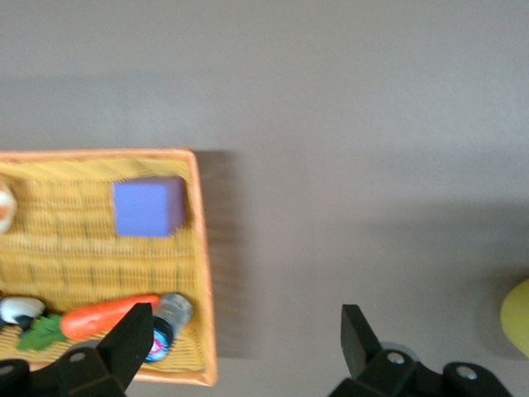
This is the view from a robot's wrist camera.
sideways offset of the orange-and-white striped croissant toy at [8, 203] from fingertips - left: 0.32 meters
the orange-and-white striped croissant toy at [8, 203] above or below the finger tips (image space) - above
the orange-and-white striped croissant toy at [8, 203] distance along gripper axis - 0.25 meters
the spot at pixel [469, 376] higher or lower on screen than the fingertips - lower
